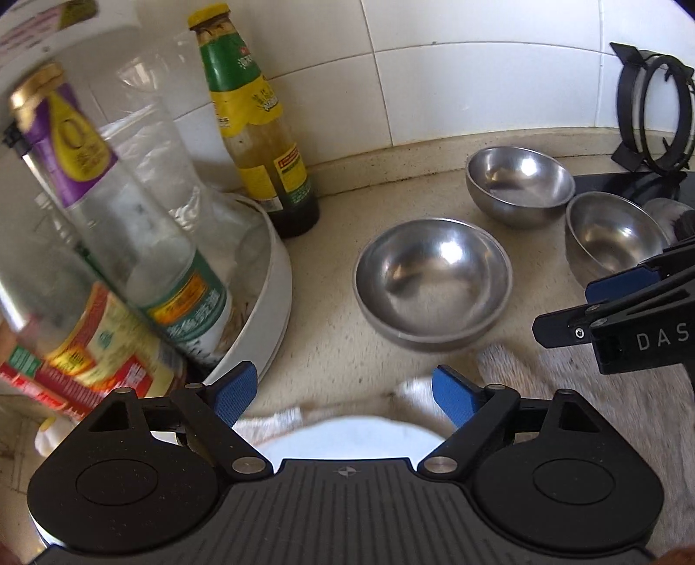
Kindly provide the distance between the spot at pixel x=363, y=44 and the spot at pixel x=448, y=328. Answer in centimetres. 29.6
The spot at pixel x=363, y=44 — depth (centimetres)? 27.0
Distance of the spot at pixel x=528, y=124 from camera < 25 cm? no
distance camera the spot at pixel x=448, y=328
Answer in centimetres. 22.1
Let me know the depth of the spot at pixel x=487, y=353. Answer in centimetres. 22.1
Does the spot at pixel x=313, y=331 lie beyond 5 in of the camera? yes
